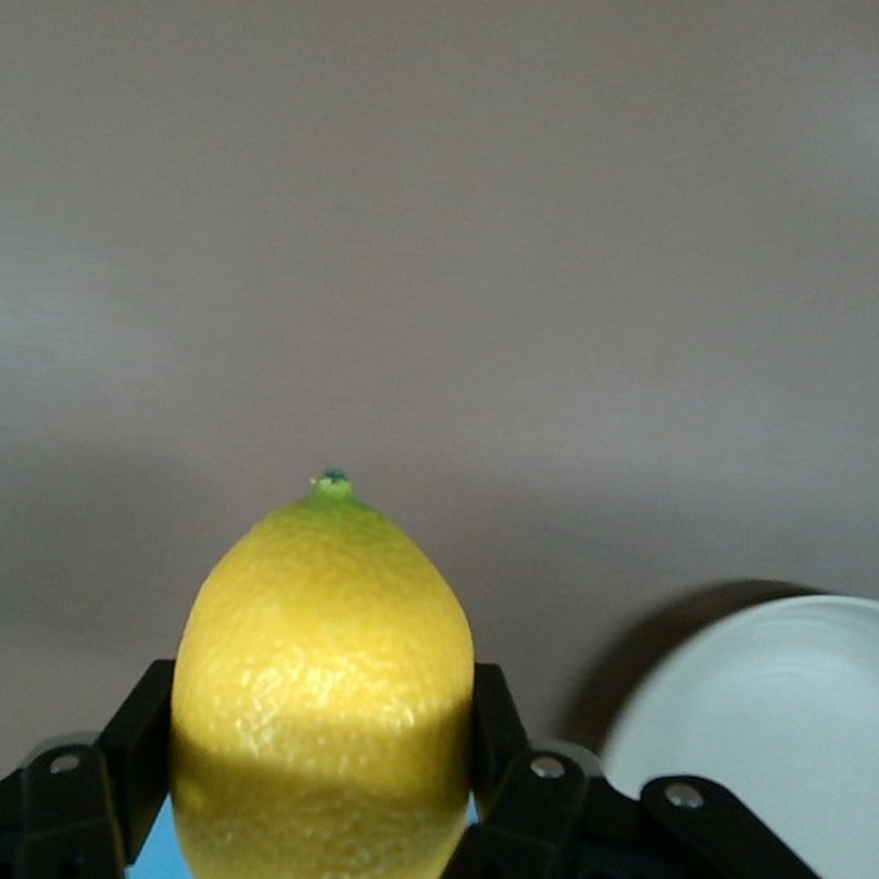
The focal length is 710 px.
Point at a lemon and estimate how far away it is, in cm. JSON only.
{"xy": [325, 676], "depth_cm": 12.8}
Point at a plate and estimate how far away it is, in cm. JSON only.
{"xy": [810, 704], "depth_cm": 31.9}
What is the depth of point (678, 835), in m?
0.096
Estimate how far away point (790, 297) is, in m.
0.319
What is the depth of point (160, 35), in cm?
28.9
